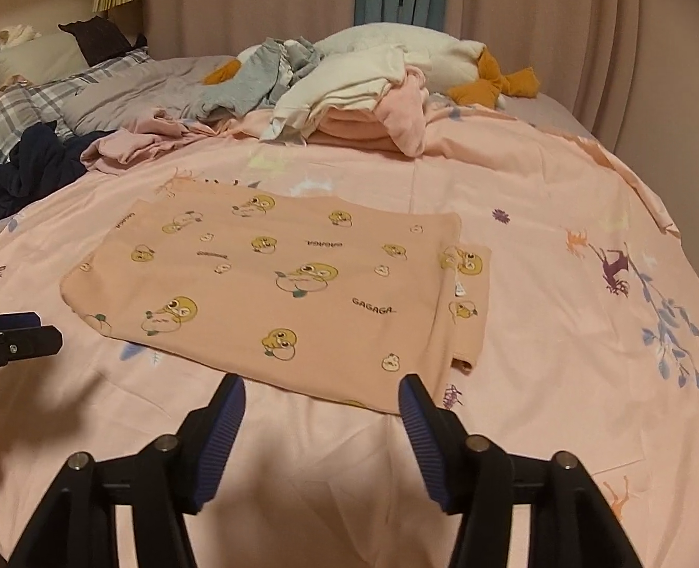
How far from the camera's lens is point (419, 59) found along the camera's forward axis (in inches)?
17.80

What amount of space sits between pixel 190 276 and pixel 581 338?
1.215ft

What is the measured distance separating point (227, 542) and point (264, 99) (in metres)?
0.681

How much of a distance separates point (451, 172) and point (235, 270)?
14.41 inches

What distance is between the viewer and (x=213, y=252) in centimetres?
27.5

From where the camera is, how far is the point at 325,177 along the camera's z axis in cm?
43.3

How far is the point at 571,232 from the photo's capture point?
388mm

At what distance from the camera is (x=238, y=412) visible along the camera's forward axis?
103 millimetres

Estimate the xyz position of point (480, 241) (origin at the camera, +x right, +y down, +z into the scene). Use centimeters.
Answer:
(15.1, -5.0, 34.6)

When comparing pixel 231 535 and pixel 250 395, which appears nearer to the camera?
pixel 231 535

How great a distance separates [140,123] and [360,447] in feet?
2.227

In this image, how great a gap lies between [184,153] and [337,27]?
0.999 meters

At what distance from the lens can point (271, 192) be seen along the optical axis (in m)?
0.398

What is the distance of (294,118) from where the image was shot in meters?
0.479

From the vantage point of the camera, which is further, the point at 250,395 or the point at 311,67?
the point at 311,67

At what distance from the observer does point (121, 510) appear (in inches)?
4.75

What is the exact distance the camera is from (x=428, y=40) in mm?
644

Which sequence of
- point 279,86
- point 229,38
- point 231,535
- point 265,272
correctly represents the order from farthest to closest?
point 229,38 → point 279,86 → point 265,272 → point 231,535

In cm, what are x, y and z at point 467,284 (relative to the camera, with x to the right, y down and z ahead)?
(10.6, -0.1, 27.3)

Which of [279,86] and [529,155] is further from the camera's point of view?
[279,86]

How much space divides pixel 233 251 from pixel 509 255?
29.3 centimetres

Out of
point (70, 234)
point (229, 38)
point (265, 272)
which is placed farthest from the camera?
point (229, 38)

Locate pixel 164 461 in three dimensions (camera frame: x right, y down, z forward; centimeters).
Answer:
(-4.5, 4.3, 6.0)
